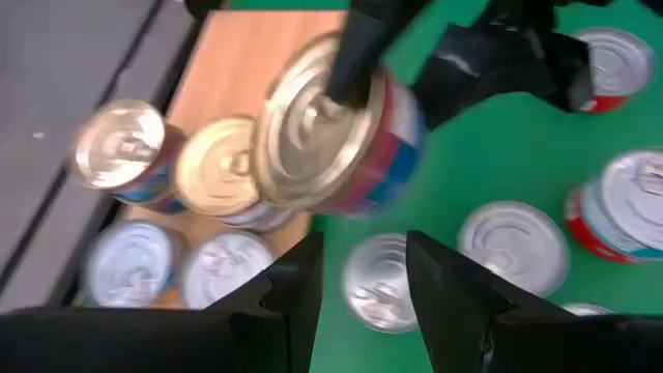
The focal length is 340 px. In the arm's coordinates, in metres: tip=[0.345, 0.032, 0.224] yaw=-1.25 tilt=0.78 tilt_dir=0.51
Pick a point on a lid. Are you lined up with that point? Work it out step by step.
Lid: pixel (312, 115)
Going straight down, the gripper lands at: (387, 303)
Error right in the image ≈ -0.023 m
Error up in the image ≈ 0.063 m
Image right, in the arm's axes = (cos(yaw), sin(yaw)) = (cos(-1.25), sin(-1.25)) = (0.315, -0.949)
Image up, in the arm's axes = (-sin(yaw), cos(yaw)) = (0.949, 0.315)
Move = error right · image right + error up · image up = -0.023 · (0.315, -0.949) + 0.063 · (0.949, 0.315) = (0.053, 0.042) m
Target = tip + move = (0.345, 0.032) + (0.053, 0.042) = (0.398, 0.074) m
Distance to move = √(0.053² + 0.042²) = 0.068 m
Lined up (within 0.02 m)? 0.068 ≥ 0.02, so no
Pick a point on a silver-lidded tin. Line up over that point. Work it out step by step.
Silver-lidded tin: pixel (382, 282)
Going straight down, the gripper lands at: (387, 303)
Error right in the image ≈ -0.004 m
Error up in the image ≈ 0.017 m
Image right, in the arm's axes = (cos(yaw), sin(yaw)) = (cos(-1.25), sin(-1.25)) = (0.315, -0.949)
Image up, in the arm's axes = (-sin(yaw), cos(yaw)) = (0.949, 0.315)
Move = error right · image right + error up · image up = -0.004 · (0.315, -0.949) + 0.017 · (0.949, 0.315) = (0.015, 0.009) m
Target = tip + move = (0.345, 0.032) + (0.015, 0.009) = (0.360, 0.041) m
Distance to move = √(0.015² + 0.009²) = 0.017 m
Lined up before moving (within 0.02 m)? 0.017 < 0.02, so yes
